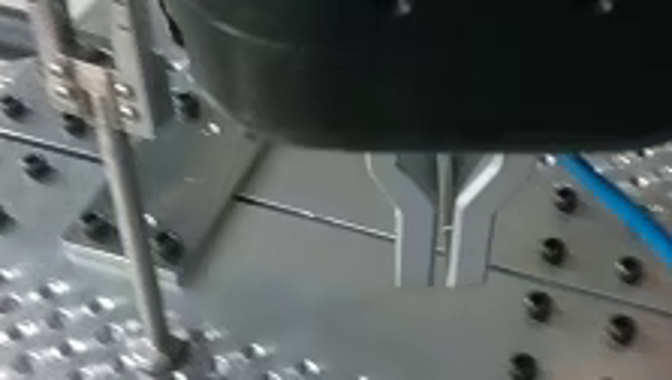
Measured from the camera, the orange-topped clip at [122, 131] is 10 inches away.
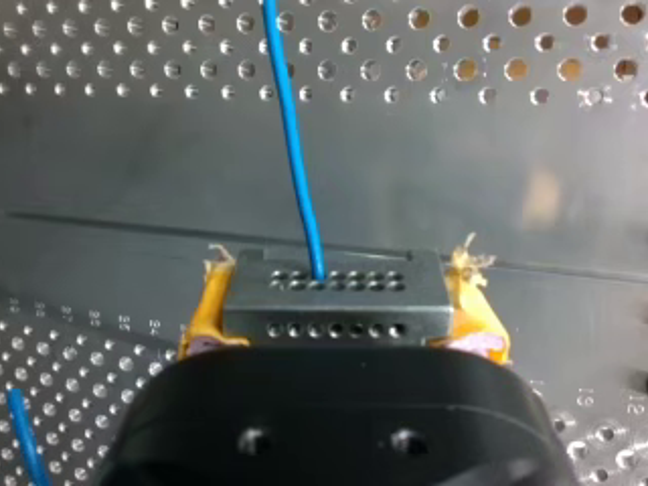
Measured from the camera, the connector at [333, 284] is 5 inches away.
